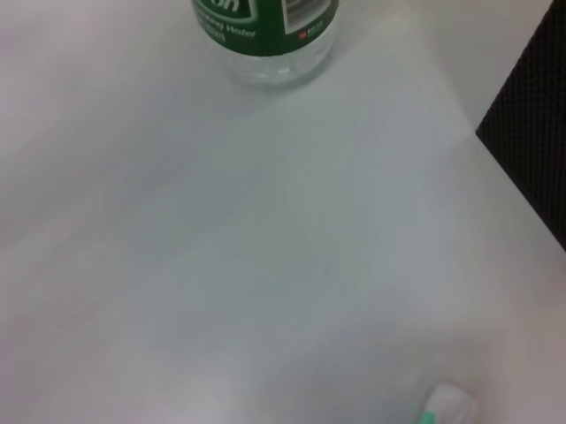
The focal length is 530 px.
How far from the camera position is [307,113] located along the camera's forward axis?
23.3 centimetres

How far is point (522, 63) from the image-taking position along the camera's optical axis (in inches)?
6.89

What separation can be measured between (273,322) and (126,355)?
0.06 metres

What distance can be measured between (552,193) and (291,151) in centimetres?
10.2

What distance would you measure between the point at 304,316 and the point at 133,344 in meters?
0.07

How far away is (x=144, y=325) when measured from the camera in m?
0.21

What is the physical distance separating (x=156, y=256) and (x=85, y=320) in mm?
36

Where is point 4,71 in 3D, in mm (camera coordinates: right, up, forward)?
(-131, 65, 248)

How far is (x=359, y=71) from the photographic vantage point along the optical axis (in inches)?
9.33

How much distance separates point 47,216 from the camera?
0.23m

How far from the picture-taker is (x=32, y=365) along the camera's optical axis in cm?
20.9

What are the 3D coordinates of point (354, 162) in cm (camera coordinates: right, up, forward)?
(2.7, 2.2, 22.5)

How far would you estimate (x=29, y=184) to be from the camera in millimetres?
231

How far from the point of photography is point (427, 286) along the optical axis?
208 millimetres

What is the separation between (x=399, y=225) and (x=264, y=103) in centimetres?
7.9

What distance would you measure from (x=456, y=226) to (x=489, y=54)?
3.18 inches

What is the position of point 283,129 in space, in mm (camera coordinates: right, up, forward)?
(-2, 36, 231)

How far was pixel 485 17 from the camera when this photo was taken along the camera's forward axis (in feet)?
0.79
